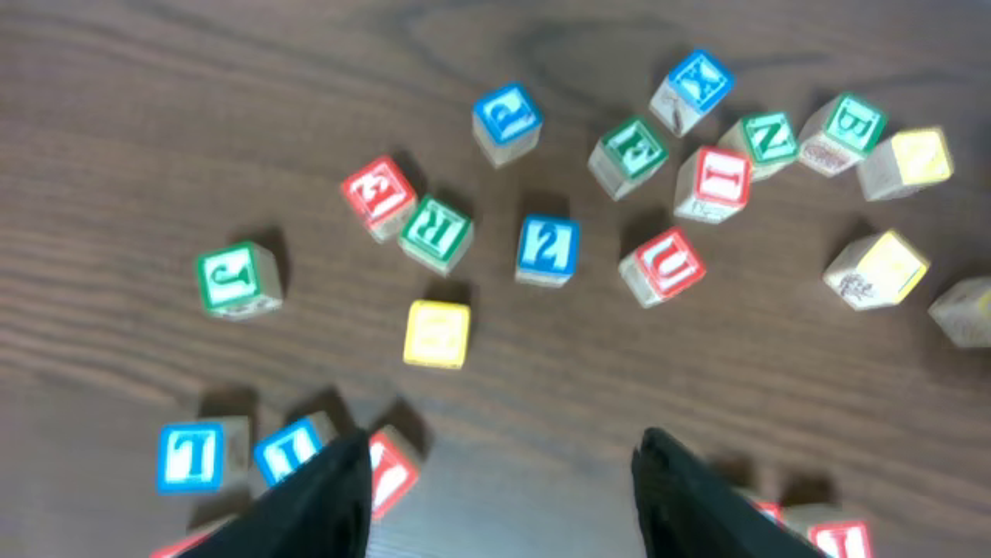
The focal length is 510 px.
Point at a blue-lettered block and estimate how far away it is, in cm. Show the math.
Pixel: (548, 234)
Edge pixels: (518, 247), (578, 256)
Size in pixels = √((578 - 518)² + (256 - 247)²) = 61 px
Real size ≈ 3.2 cm
Distance from the camera = focal length × real size / size in pixels = 510 × 3.2 / 61 = 26.8 cm
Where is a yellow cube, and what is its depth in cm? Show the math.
Pixel: (438, 324)
Edge pixels: (433, 367), (441, 302)
Size in pixels = √((441 - 433)² + (367 - 302)²) = 65 px
Real size ≈ 3.3 cm
Distance from the camera = focal length × real size / size in pixels = 510 × 3.3 / 65 = 25.9 cm
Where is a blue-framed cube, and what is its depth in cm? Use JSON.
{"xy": [298, 442], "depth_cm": 24.5}
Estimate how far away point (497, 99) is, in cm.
28.0
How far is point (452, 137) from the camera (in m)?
0.31
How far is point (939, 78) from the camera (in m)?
0.33
